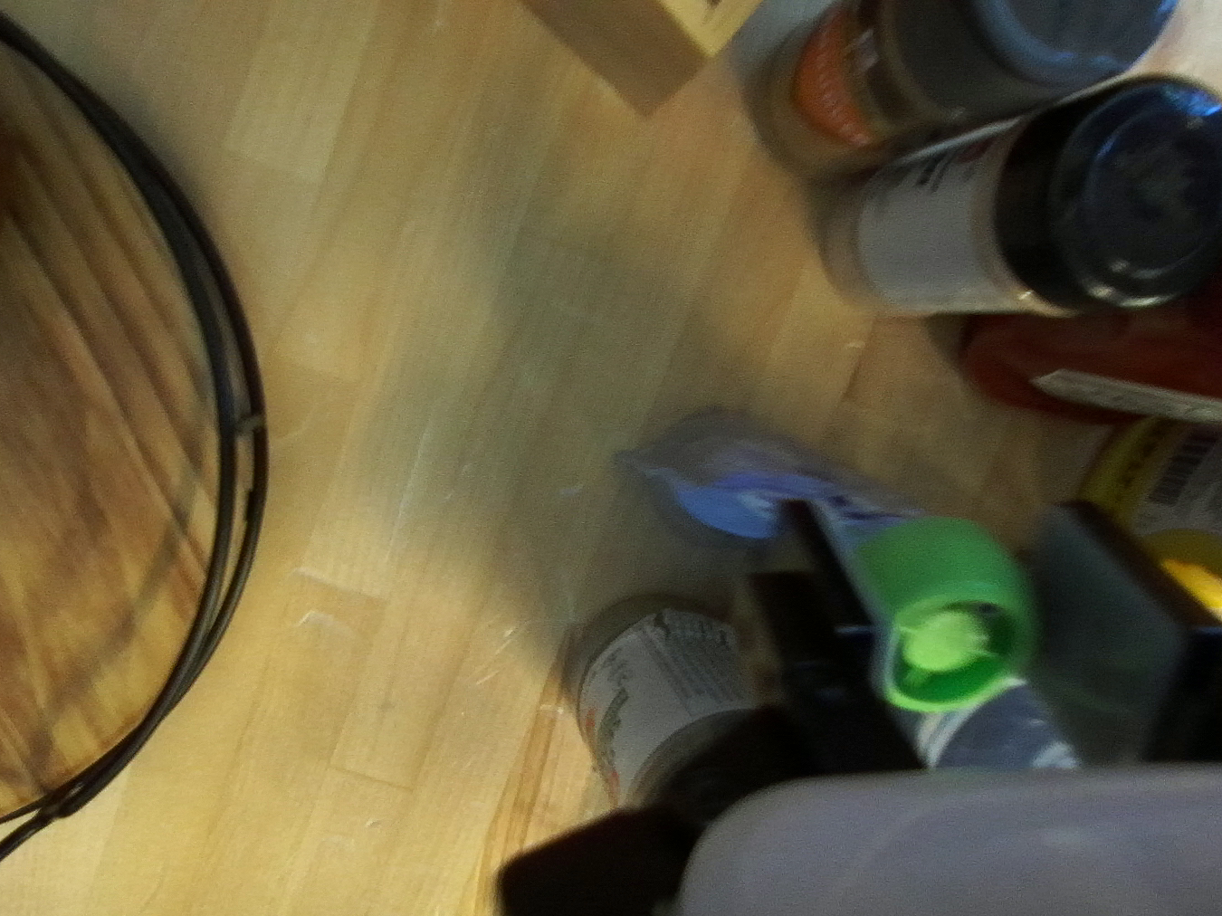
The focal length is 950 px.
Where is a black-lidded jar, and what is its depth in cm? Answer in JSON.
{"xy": [1063, 214], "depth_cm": 18.6}
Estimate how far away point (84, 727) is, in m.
0.263
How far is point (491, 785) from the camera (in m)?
0.308
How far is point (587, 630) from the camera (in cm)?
30.1
